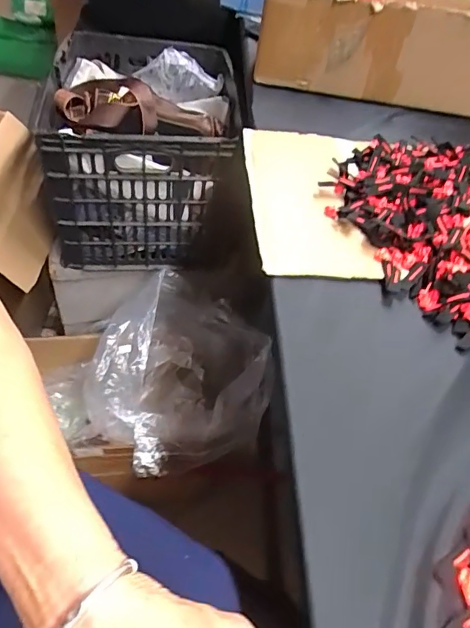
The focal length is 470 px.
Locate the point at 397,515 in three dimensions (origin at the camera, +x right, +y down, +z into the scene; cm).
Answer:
(11.4, 14.2, 32.8)

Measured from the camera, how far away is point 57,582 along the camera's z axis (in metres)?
0.223

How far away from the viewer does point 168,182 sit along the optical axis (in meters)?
0.792

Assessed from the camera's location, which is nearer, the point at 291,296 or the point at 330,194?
the point at 291,296

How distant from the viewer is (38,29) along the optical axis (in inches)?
84.58

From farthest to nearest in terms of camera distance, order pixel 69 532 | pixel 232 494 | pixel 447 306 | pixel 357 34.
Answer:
pixel 232 494 → pixel 357 34 → pixel 447 306 → pixel 69 532

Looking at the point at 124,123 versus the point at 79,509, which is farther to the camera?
the point at 124,123

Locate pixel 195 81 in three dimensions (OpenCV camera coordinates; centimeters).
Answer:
(-8.5, -50.0, 100.4)

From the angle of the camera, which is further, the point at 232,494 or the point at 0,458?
the point at 232,494

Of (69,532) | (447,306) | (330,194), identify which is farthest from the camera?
(330,194)

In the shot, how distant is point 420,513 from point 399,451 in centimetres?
5.3

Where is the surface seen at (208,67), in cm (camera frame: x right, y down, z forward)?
(-5.7, -52.8, 99.8)

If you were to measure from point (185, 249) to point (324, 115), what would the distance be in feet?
1.151

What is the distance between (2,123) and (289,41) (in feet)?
1.931

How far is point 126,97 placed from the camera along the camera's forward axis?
2.508ft

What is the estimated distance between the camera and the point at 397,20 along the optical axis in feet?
2.297

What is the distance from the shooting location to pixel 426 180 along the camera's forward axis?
54.8cm

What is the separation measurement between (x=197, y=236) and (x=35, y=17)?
77.35 inches

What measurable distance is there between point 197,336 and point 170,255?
16.8cm

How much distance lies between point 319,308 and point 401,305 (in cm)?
8.6

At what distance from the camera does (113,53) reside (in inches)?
40.54

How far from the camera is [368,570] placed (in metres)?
0.300

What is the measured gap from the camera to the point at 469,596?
0.964 feet
